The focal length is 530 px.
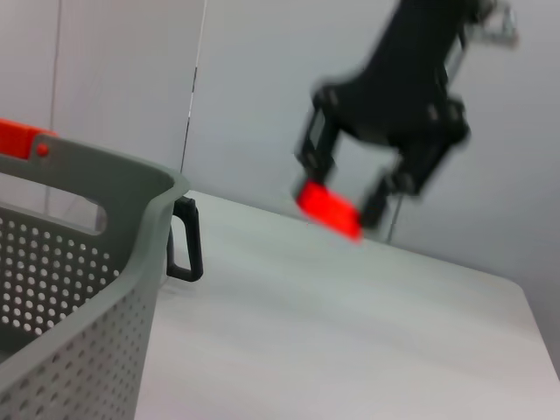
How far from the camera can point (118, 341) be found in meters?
0.297

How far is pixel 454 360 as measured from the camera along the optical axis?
586 mm

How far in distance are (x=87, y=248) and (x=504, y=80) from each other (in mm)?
672

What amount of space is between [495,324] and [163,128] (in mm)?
550

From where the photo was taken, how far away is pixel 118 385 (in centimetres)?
31.6

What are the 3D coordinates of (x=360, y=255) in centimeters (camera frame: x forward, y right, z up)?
(81.6, 13.2, -6.6)

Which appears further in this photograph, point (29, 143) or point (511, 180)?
point (511, 180)

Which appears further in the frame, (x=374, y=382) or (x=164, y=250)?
(x=374, y=382)

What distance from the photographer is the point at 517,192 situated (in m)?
0.843

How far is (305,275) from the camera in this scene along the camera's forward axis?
2.325 ft

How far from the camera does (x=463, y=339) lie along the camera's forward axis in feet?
2.092

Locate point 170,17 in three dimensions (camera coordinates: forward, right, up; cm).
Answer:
(75.5, -14.7, 27.6)

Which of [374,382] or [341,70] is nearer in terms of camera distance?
[374,382]

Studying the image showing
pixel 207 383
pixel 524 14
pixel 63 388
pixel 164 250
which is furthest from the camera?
pixel 524 14

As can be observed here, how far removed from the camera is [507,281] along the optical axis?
851mm

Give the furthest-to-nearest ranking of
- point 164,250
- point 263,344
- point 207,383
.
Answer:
point 263,344, point 207,383, point 164,250

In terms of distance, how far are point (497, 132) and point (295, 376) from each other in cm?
53.7

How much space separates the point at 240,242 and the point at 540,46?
52.0 centimetres

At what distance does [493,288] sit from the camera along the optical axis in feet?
2.675

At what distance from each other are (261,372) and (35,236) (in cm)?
22.8

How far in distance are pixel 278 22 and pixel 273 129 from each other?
16.8cm

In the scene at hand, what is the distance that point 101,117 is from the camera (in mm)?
654

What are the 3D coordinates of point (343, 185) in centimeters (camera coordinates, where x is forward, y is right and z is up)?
(89.4, 11.6, 4.6)
